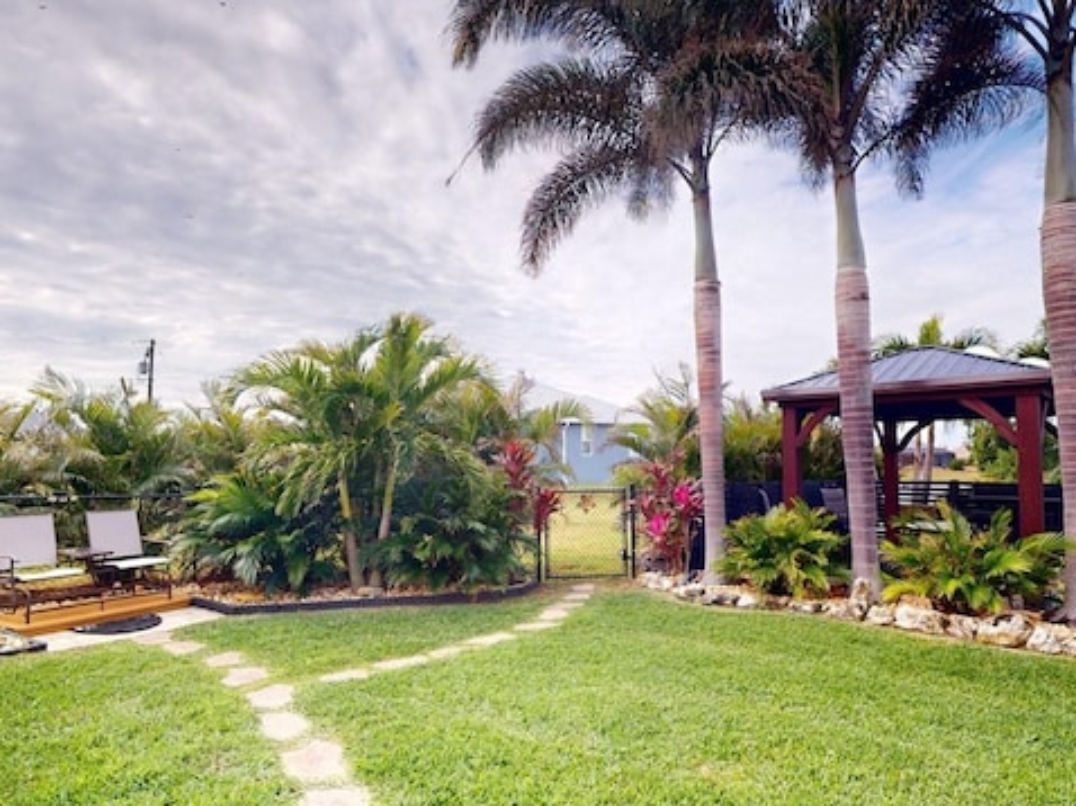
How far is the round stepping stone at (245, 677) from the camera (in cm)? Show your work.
Opposite edges: (221, 679), (269, 674)
True size ≈ 34.0 cm
Size in the image = √((269 - 221)² + (679 - 674)²) = 48 px
Focal length ≈ 670 px
Depth = focal length · true size / size in the image = 670 · 34.0 / 48 = 474.6 cm
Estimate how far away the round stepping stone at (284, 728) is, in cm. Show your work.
Opposite edges: (260, 729), (309, 723)
True size ≈ 27.9 cm
Size in the image = √((309 - 260)² + (729 - 723)²) = 49 px
Depth = focal length · true size / size in the image = 670 · 27.9 / 49 = 381.5 cm
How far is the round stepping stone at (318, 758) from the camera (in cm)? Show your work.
Opposite edges: (281, 763), (344, 759)
True size ≈ 31.0 cm
Size in the image = √((344 - 281)² + (763 - 759)²) = 63 px
Depth = focal length · true size / size in the image = 670 · 31.0 / 63 = 329.7 cm
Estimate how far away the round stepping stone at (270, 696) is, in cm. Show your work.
Opposite edges: (247, 698), (294, 692)
True size ≈ 30.1 cm
Size in the image = √((294 - 247)² + (698 - 692)²) = 47 px
Depth = focal length · true size / size in the image = 670 · 30.1 / 47 = 429.1 cm
